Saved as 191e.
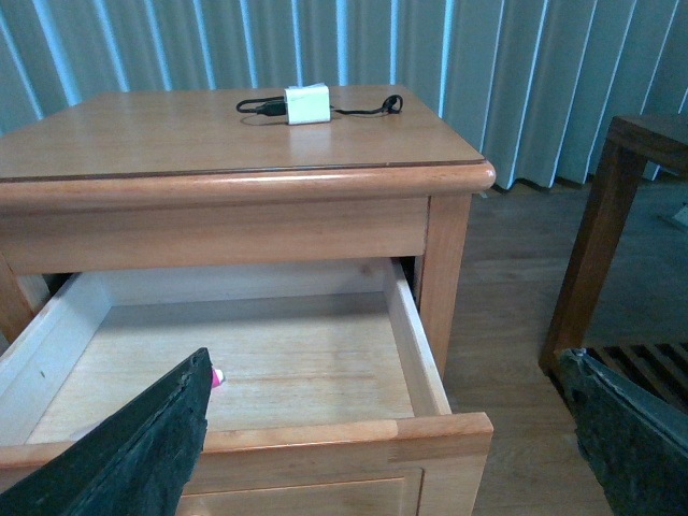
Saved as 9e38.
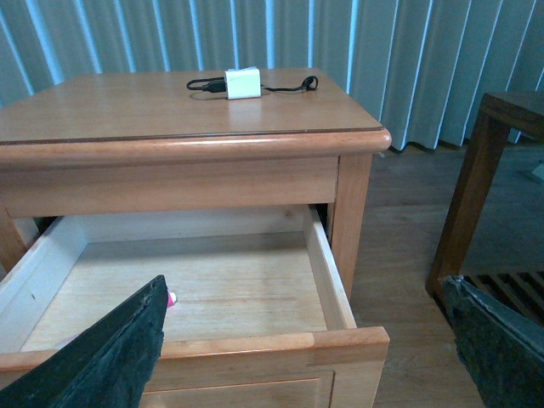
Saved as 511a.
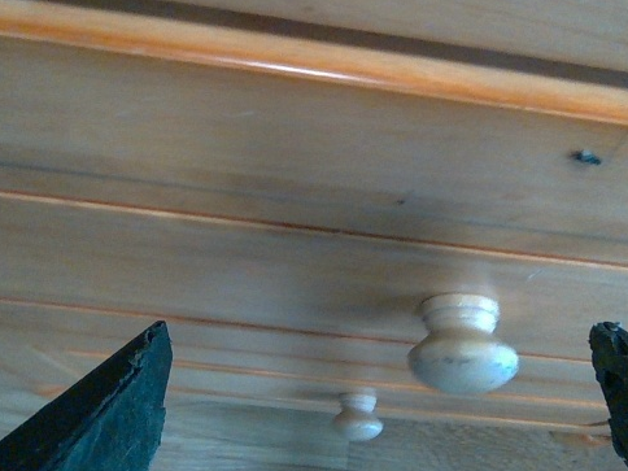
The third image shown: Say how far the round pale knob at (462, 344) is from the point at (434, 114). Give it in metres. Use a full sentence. As the crow flies, the round pale knob at (462, 344) to the point at (434, 114) is 0.063 meters.
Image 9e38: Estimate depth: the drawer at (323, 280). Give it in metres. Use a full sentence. The estimated depth of the drawer at (323, 280) from the camera is 0.388 meters.
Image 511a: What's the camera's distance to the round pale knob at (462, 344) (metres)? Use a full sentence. The z-distance from the camera to the round pale knob at (462, 344) is 0.111 meters.
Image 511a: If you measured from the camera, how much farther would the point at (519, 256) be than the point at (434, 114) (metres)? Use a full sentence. Subtracting the depth of the point at (434, 114) from that of the point at (519, 256) gives 0.033 meters.
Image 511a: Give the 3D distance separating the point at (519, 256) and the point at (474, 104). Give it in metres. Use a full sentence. A straight line from the point at (519, 256) to the point at (474, 104) would be 0.045 meters long.
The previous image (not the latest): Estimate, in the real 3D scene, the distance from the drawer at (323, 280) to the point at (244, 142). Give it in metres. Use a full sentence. A string stretched from the drawer at (323, 280) to the point at (244, 142) would measure 0.179 meters.
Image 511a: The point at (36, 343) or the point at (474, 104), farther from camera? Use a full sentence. Of the point at (36, 343) and the point at (474, 104), the one sitting further away is the point at (36, 343).
